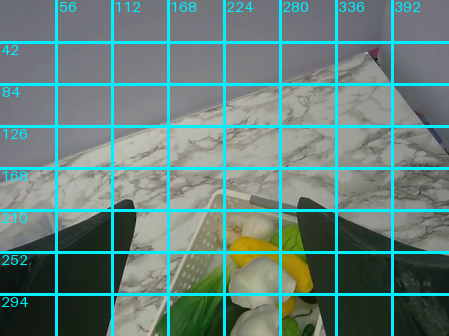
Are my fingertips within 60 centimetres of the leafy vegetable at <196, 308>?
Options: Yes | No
Yes
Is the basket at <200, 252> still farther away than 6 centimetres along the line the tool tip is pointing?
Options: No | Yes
Yes
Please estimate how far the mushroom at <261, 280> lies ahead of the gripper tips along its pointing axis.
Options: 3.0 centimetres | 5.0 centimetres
3.0 centimetres
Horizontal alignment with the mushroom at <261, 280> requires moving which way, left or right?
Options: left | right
right
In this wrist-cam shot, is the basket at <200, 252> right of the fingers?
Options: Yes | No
No
